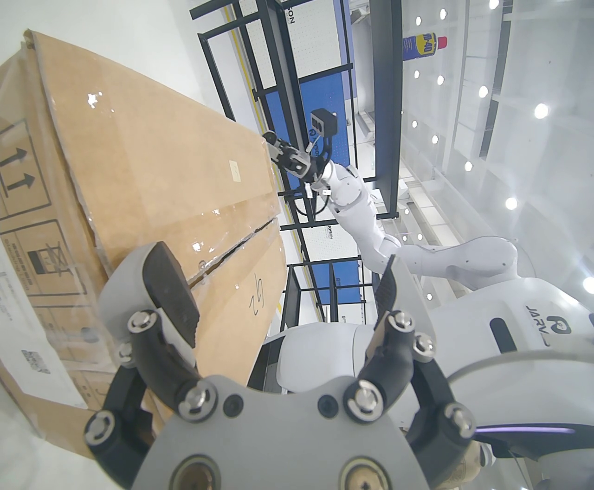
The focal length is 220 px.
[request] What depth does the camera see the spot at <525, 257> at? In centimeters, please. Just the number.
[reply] 344.5
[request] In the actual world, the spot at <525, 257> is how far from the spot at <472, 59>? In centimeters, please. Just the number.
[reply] 357.3
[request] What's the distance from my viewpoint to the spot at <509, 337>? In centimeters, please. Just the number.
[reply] 32.9
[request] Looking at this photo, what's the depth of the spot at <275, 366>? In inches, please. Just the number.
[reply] 23.3
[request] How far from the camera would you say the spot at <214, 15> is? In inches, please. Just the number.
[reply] 74.8
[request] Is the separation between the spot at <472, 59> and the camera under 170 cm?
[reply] No.
